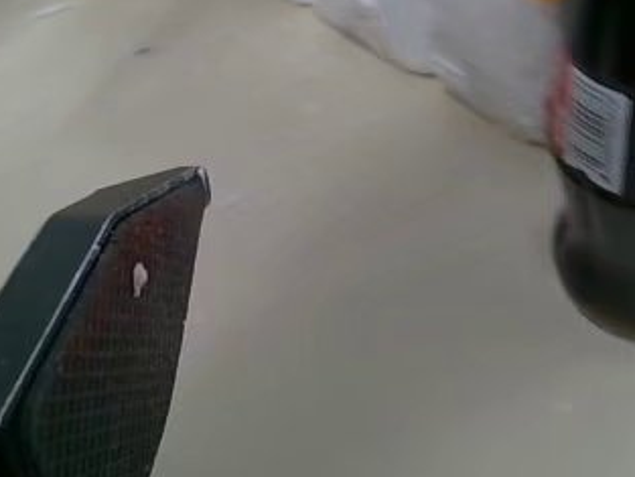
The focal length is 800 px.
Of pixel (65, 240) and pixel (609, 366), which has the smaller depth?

pixel (65, 240)

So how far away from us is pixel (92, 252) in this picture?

72 mm

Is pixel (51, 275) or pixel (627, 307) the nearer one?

pixel (51, 275)

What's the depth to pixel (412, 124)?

310 mm

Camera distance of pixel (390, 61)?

328 mm

